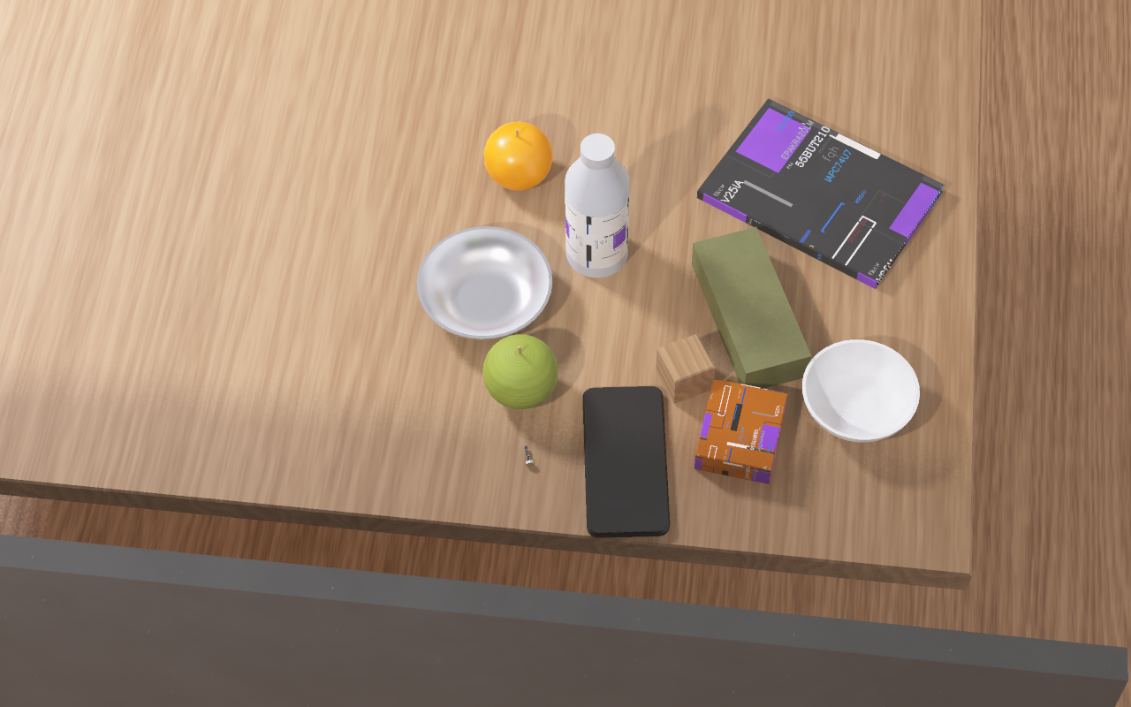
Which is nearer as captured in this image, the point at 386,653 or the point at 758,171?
the point at 386,653

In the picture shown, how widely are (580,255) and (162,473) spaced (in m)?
0.424

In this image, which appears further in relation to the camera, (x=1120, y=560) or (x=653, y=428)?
(x=1120, y=560)

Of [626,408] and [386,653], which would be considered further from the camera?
[626,408]

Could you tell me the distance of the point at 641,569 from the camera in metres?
2.571

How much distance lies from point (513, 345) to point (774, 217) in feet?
0.981

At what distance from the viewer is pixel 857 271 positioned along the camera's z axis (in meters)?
2.034

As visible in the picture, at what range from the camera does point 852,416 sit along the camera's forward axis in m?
1.960

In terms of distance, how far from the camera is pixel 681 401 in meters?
1.974

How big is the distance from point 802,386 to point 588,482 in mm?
207

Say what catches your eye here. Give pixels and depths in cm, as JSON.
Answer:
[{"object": "block", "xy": [750, 309], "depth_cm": 198.5}, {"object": "bowl", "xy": [484, 283], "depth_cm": 204.0}]

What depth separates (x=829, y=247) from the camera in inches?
80.62

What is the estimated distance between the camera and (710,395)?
1948mm

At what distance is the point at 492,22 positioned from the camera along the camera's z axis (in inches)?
87.12

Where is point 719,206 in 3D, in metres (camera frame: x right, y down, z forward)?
(0.145, -0.139, 2.083)

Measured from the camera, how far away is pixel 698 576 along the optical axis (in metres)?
2.565

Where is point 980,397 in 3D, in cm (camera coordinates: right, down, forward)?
(50.5, 5.3, 269.1)

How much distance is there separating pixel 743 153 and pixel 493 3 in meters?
0.314
